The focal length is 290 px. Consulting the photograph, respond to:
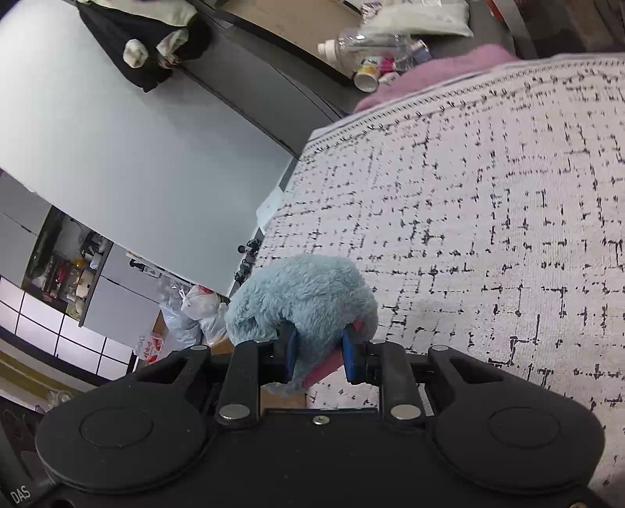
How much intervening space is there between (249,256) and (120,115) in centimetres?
98.5

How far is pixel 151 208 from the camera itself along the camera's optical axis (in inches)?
47.37

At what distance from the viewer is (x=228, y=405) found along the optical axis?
5.8 cm

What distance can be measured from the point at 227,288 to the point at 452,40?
141.6 centimetres

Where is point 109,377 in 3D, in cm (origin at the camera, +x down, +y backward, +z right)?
(125.8, -227.5, -221.5)

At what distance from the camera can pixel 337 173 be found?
48.5 centimetres

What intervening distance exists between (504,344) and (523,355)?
0.019 m

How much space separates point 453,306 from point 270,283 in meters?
0.185

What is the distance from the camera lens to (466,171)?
297mm

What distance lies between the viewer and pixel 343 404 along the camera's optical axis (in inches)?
11.52

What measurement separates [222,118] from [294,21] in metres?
0.920

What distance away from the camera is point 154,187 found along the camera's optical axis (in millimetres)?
1201

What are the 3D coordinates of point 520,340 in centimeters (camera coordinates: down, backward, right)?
(6.5, -18.4, 15.8)

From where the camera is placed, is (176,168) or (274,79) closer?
(274,79)

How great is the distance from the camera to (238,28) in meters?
0.534

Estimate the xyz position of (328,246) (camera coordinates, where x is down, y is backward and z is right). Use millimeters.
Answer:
(-16, -426, 11)

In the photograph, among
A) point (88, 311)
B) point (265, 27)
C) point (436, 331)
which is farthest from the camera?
point (88, 311)

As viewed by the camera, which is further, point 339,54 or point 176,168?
point 176,168

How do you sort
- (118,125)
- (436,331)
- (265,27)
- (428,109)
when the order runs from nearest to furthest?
(436,331) → (428,109) → (265,27) → (118,125)

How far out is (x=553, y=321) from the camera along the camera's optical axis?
168 mm

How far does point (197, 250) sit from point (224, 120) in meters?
0.704

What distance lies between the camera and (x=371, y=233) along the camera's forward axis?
375 mm

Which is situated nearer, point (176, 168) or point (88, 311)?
point (176, 168)
